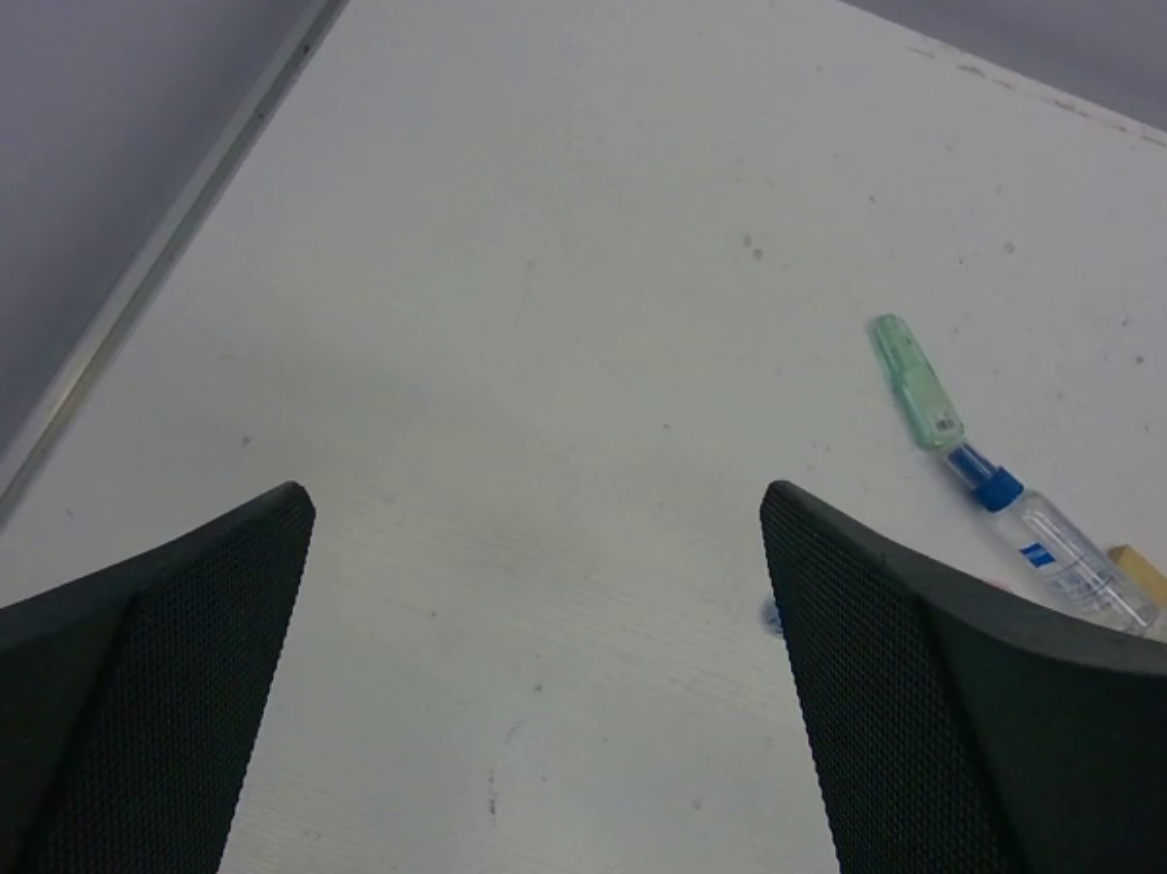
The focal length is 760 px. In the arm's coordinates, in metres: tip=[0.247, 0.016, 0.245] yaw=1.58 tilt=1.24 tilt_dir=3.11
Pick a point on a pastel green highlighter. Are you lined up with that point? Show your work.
Pastel green highlighter: at (917, 380)
Spot straight below the gripper: (482, 653)
Offset right in the image ≈ 0.248 m
Offset up in the image ≈ 0.156 m
Image right, in the arm's axes = (cos(yaw), sin(yaw)) = (cos(1.58), sin(1.58)) = (-0.009, 1.000)
Image up, in the arm's axes = (-sin(yaw), cos(yaw)) = (-1.000, -0.009)
Move = offset right × image right + offset up × image up = 0.248 × (-0.009, 1.000) + 0.156 × (-1.000, -0.009) = (-0.158, 0.247) m
Goal = tip + move = (0.247, 0.016) + (-0.158, 0.247) = (0.089, 0.263) m
Length of the move = √((-0.158)² + 0.247²) = 0.293 m
Lined up (within 0.02 m)? 0.293 ≥ 0.02, so no
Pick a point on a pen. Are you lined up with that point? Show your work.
Pen: at (1061, 537)
Spot straight below the gripper: (482, 653)
Offset right in the image ≈ 0.321 m
Offset up in the image ≈ 0.064 m
Image right, in the arm's axes = (cos(yaw), sin(yaw)) = (cos(1.58), sin(1.58)) = (-0.009, 1.000)
Image up, in the arm's axes = (-sin(yaw), cos(yaw)) = (-1.000, -0.009)
Move = offset right × image right + offset up × image up = 0.321 × (-0.009, 1.000) + 0.064 × (-1.000, -0.009) = (-0.067, 0.320) m
Goal = tip + move = (0.247, 0.016) + (-0.067, 0.320) = (0.180, 0.336) m
Length of the move = √((-0.067)² + 0.320²) = 0.327 m
Lined up (within 0.02 m)? 0.327 ≥ 0.02, so no
